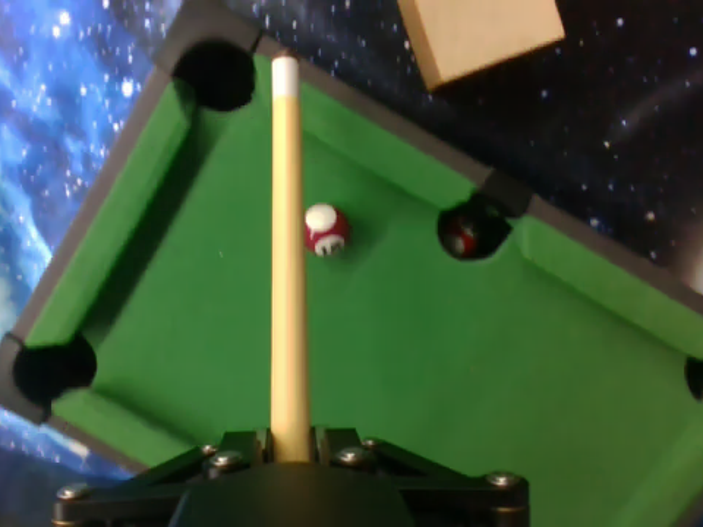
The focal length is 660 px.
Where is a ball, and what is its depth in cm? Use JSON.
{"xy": [324, 220], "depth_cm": 30.6}
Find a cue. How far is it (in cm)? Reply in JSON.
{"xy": [289, 283], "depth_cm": 18.2}
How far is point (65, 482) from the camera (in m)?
0.423
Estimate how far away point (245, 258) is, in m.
0.334
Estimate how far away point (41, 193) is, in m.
0.388
